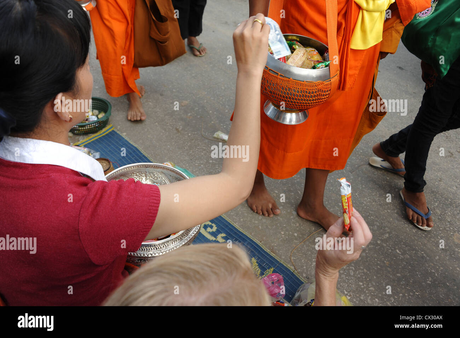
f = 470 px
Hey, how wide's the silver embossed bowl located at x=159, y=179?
roughly 0.8 ft
